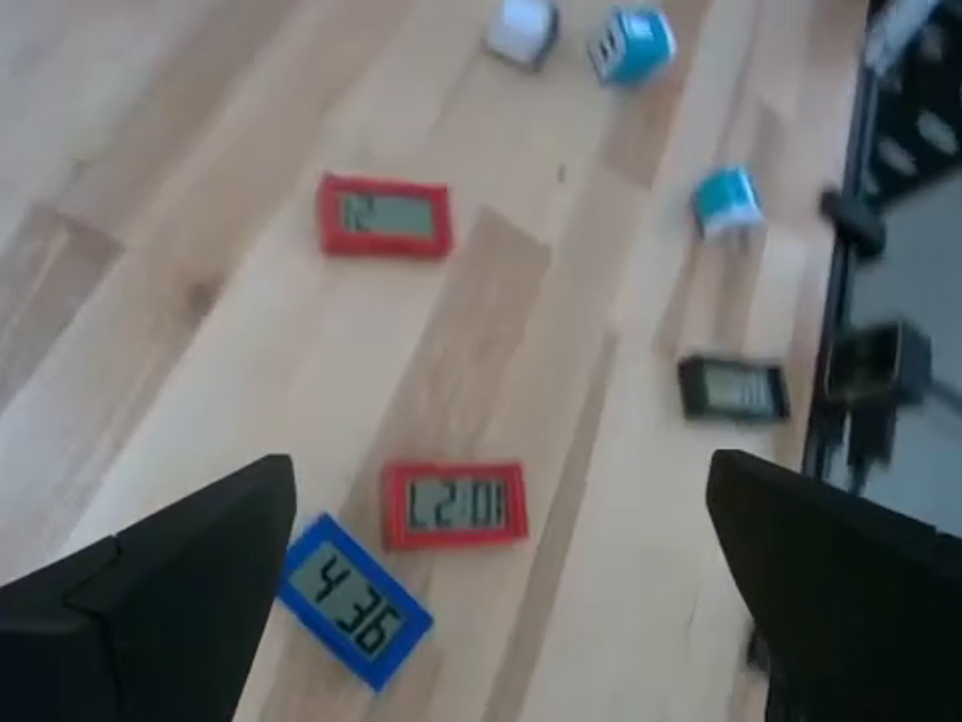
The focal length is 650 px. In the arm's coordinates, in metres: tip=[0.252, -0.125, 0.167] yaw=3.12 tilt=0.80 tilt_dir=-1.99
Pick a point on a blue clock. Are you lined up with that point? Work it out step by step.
Blue clock: at (347, 606)
Where the gripper would land, going straight down: (322, 563)
Gap right in the image ≈ 0.011 m
Gap up in the image ≈ -0.016 m
Image right, in the arm's axes = (cos(yaw), sin(yaw)) = (cos(3.12), sin(3.12)) = (-1.000, 0.022)
Image up, in the arm's axes = (-sin(yaw), cos(yaw)) = (-0.022, -1.000)
Move = gap right * image right + gap up * image up = 0.011 * (-1.000, 0.022) + (-0.016) * (-0.022, -1.000) = (-0.011, 0.016) m
Goal = tip + move = (0.252, -0.125) + (-0.011, 0.016) = (0.241, -0.109) m
Distance to move = sqrt((-0.011)^2 + 0.016^2) = 0.019 m
Lined up (within 0.02 m)? 0.019 < 0.02, so yes
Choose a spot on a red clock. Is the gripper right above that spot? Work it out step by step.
Red clock: at (455, 504)
Where the gripper would land, going straight down: (322, 563)
Gap right in the image ≈ 0.056 m
Gap up in the image ≈ 0.026 m
Image right, in the arm's axes = (cos(yaw), sin(yaw)) = (cos(3.12), sin(3.12)) = (-1.000, 0.022)
Image up, in the arm's axes = (-sin(yaw), cos(yaw)) = (-0.022, -1.000)
Move = gap right * image right + gap up * image up = 0.056 * (-1.000, 0.022) + 0.026 * (-0.022, -1.000) = (-0.057, -0.025) m
Goal = tip + move = (0.252, -0.125) + (-0.057, -0.025) = (0.195, -0.150) m
Distance to move = sqrt((-0.057)^2 + (-0.025)^2) = 0.062 m
Lined up (within 0.02 m)? 0.062 >= 0.02, so no
